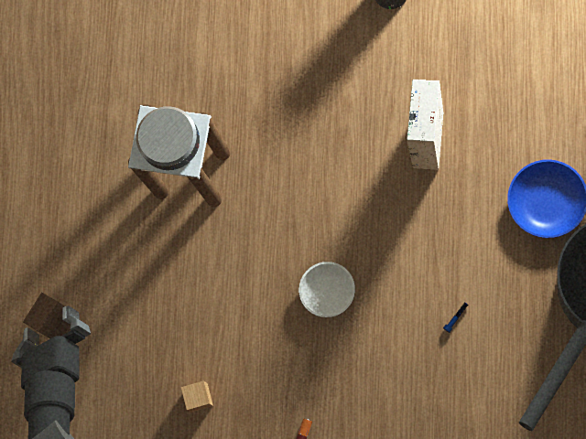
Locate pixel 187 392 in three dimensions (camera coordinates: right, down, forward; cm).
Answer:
(-15.3, 25.0, 260.5)

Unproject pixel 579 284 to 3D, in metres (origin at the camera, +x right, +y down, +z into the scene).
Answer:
(0.412, 0.094, 2.602)

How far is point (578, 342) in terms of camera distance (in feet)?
8.171

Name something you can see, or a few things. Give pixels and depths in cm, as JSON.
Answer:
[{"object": "battery", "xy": [304, 429], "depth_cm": 259.5}, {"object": "box", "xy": [425, 124], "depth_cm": 250.3}]

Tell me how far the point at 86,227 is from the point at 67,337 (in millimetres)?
233

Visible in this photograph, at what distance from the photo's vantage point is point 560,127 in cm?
265.6

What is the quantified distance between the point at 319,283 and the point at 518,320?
29.5 centimetres

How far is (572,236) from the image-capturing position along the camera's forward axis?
2.526 meters

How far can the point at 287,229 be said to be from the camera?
105.22 inches

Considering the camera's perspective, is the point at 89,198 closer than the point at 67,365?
No

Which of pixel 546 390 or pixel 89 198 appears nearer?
pixel 546 390

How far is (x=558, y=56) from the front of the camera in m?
2.679

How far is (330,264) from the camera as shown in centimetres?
263.2

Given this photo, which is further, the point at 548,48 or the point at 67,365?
the point at 548,48

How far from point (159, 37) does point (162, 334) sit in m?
0.458

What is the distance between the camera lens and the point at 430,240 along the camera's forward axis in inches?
104.11

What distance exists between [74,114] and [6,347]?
0.368 metres

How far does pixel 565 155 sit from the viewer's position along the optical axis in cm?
264.7
